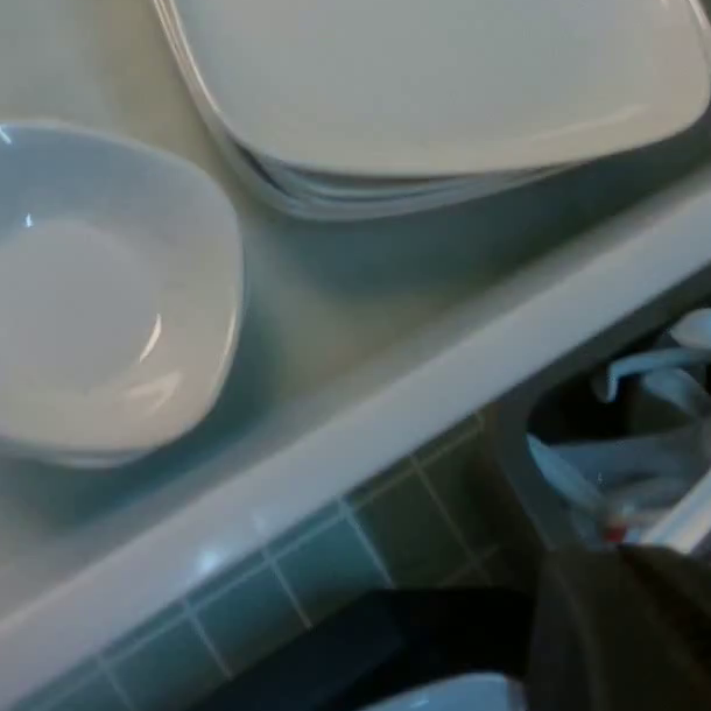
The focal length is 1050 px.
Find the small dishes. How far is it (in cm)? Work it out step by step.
Location: (65, 289)
Endpoints: (26, 458), (101, 133)
Apparent size = sqrt((101 - 26)^2 + (458 - 133)^2) = 334 px
Physical size ≈ 12.7 cm
Depth = focal length * physical size / apparent size = 1050 * 12.7 / 334 = 39.9 cm
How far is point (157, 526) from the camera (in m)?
0.277
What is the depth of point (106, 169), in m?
0.411
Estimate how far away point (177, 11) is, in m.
0.411
